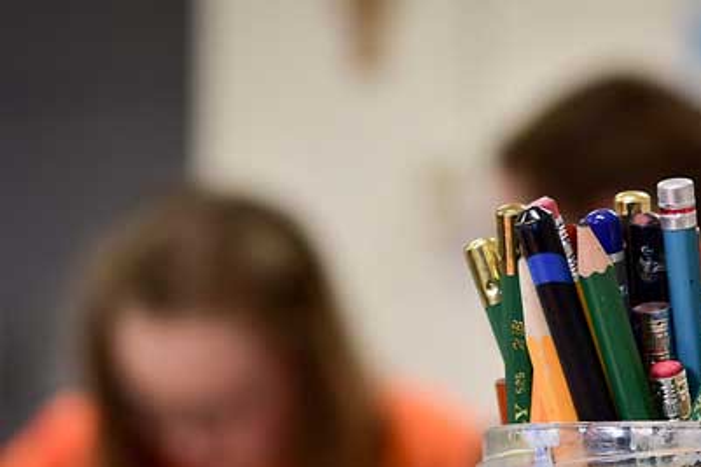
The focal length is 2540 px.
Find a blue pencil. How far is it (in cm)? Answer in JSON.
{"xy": [684, 277], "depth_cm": 55.3}
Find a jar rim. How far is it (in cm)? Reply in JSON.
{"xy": [661, 452], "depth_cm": 54.4}
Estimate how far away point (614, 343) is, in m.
0.548
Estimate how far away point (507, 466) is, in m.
0.565
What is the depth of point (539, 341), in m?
0.558
